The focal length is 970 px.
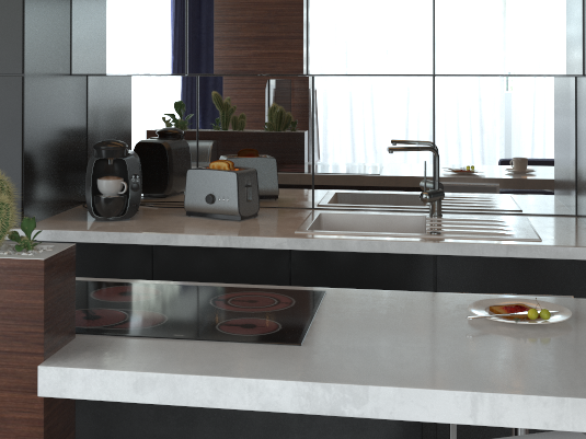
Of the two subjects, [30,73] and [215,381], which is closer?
[215,381]

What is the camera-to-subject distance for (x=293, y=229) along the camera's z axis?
359 cm

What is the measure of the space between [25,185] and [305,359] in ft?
6.22

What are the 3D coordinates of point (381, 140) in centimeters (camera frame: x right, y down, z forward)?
(37, -33, 402)

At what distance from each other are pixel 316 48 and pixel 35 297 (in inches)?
82.5

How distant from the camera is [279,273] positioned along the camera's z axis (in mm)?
3468

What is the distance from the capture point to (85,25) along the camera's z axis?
392 cm

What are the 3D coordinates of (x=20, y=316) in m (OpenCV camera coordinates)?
(-0.55, 0.19, 1.98)

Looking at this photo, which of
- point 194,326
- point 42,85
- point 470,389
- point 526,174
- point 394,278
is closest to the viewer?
point 470,389

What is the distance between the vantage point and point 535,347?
2132 mm

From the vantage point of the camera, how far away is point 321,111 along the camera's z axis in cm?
403

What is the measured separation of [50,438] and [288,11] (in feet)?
7.23

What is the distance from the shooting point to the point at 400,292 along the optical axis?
2613mm

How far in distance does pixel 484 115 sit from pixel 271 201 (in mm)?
953

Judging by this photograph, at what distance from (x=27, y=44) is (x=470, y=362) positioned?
7.24ft

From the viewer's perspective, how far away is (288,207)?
4.12 meters

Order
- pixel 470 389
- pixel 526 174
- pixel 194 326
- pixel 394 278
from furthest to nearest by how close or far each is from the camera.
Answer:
pixel 526 174 → pixel 394 278 → pixel 194 326 → pixel 470 389

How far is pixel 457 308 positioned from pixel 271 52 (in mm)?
1698

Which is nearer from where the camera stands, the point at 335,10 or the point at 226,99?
the point at 335,10

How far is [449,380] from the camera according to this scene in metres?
1.91

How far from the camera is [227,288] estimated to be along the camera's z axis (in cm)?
263

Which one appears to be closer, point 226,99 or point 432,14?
point 432,14

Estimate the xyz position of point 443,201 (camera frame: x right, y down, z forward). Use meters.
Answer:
(0.61, -0.08, 4.02)
